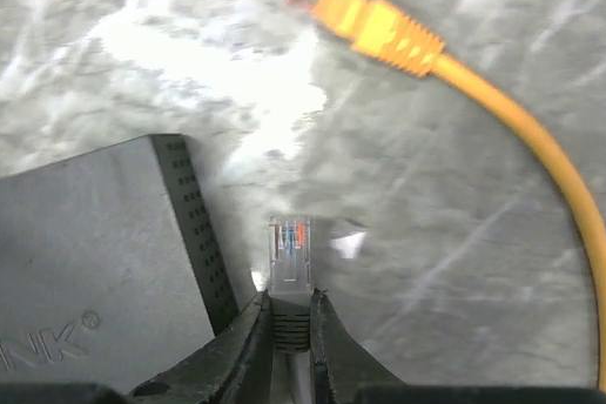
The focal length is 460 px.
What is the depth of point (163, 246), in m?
0.125
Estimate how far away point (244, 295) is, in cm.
15.4
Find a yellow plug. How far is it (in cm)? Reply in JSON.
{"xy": [381, 32], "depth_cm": 12.1}
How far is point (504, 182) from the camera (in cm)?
13.7
